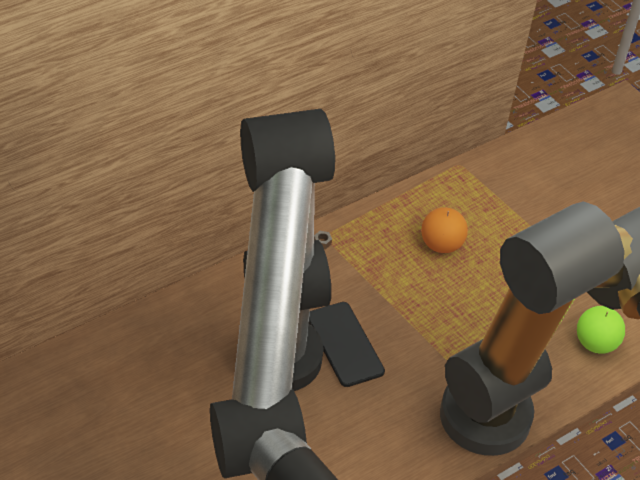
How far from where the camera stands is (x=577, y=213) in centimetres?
154.1

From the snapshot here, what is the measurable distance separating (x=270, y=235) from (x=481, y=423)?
0.447 meters

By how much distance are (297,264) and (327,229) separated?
1.614ft

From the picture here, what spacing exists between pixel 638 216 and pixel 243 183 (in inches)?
37.08

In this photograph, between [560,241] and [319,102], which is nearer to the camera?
[560,241]

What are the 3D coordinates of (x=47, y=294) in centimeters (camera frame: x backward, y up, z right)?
(-227.2, -9.5, -47.6)

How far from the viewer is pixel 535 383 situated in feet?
5.787

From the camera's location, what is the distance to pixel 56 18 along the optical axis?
186.8 centimetres

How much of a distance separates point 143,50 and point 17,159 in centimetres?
25.8

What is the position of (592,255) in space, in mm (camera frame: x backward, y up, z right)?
(-1515, -18, 318)

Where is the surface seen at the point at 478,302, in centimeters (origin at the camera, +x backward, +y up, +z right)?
(-201.3, -9.7, 24.6)

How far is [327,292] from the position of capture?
174.9 centimetres

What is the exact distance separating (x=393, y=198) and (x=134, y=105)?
449 mm

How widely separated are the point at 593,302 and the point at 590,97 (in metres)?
0.485

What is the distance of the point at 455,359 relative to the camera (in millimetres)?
1759

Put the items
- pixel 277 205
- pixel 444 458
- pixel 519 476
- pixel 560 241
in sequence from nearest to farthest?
pixel 560 241
pixel 277 205
pixel 444 458
pixel 519 476

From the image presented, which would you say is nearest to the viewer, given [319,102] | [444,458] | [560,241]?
[560,241]

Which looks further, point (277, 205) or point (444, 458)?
point (444, 458)

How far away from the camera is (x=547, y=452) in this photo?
276.2 centimetres

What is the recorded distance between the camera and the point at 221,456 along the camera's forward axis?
61.80 inches

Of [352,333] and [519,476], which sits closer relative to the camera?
[352,333]

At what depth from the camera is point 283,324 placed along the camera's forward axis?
1.586m

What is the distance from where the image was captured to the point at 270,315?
1.582 m
